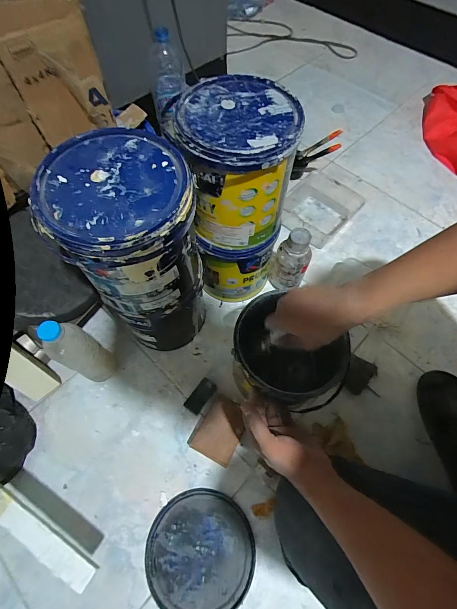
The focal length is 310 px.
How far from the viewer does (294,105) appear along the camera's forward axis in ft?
1.438

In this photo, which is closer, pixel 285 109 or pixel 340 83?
pixel 285 109

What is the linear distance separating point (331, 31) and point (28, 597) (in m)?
2.042

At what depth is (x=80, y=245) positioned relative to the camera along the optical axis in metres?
0.328

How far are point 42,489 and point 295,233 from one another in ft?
2.244

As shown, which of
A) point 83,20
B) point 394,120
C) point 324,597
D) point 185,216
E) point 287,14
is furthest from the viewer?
point 287,14

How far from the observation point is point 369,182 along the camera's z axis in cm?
93.1

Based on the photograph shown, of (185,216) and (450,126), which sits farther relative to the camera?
(450,126)

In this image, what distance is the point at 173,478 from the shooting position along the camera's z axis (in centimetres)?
57.4

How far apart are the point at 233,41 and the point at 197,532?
1.672 m

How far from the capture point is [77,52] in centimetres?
48.8

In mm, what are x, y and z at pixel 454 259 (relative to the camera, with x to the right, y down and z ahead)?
(230, -46, 313)

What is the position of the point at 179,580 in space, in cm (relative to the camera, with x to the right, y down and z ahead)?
(-8.1, 45.6, 50.7)

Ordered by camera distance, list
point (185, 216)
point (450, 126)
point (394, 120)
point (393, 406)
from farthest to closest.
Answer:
point (394, 120) → point (450, 126) → point (393, 406) → point (185, 216)

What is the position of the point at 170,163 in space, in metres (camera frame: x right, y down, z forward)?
(-0.070, -0.172, 0.373)

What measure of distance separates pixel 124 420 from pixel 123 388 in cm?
6.5

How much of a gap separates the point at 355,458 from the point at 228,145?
0.591 metres

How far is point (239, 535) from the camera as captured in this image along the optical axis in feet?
1.740

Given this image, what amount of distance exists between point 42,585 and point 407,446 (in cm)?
69.1

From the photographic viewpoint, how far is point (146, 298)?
0.455m

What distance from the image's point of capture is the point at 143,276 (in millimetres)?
398

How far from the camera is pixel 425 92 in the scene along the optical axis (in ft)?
3.715
